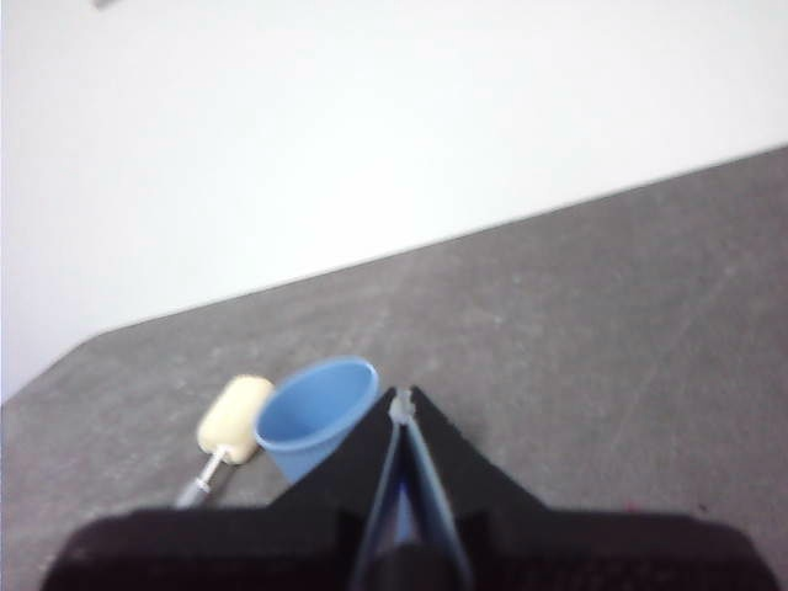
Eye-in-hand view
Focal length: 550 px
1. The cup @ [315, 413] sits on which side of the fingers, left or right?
The cup @ [315, 413]? left.
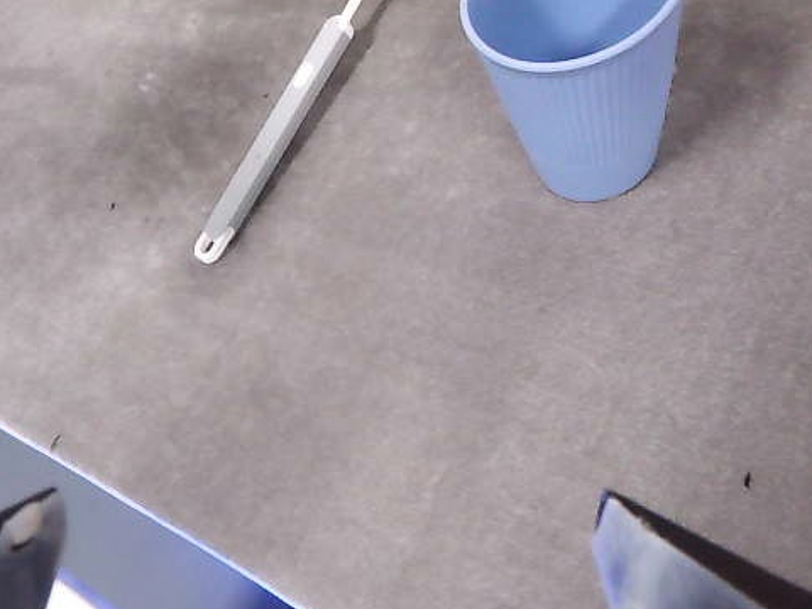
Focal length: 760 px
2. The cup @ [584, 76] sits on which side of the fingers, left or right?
The cup @ [584, 76]? right.
